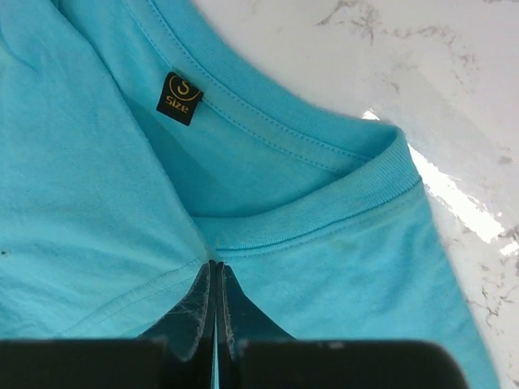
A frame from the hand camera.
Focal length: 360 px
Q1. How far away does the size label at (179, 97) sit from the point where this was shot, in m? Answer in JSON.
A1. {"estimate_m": 0.147}

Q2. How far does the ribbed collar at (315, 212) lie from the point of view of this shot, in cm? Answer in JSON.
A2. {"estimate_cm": 15.8}

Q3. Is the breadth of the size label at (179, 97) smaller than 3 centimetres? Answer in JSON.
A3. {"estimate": true}

